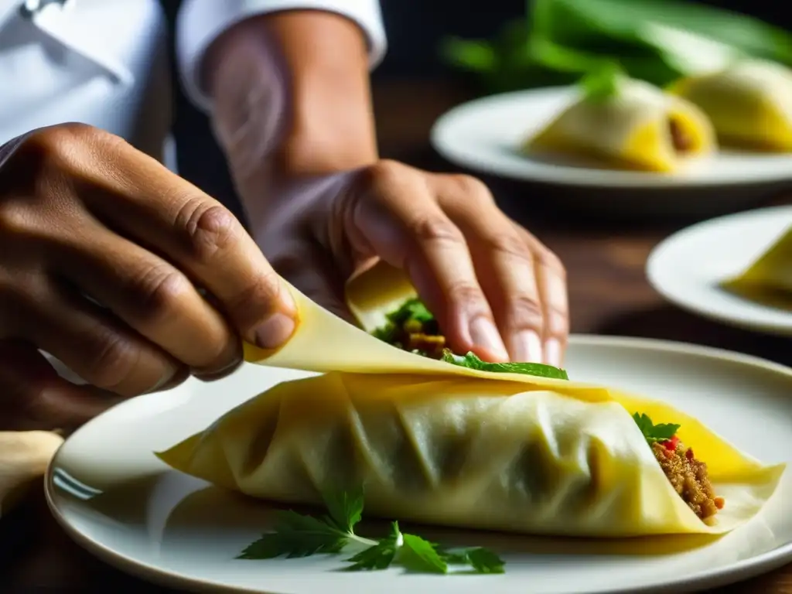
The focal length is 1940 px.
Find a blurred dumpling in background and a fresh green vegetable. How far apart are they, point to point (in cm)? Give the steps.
Blurred dumpling in background: pixel (627, 126), depth ≈ 107.1 cm
Fresh green vegetable: pixel (368, 551), depth ≈ 58.8 cm
Gap in the image plane ≈ 21.9 cm
Depth gap = 107.1 − 58.8 = 48.3 cm
Distance = √(gap in the image plane² + depth gap²) = √(21.9² + 48.3²) = 53.0 cm
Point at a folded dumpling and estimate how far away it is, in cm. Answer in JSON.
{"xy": [471, 443], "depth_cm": 63.5}
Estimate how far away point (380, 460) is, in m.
0.638
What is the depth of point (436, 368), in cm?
62.9
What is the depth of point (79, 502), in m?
0.625
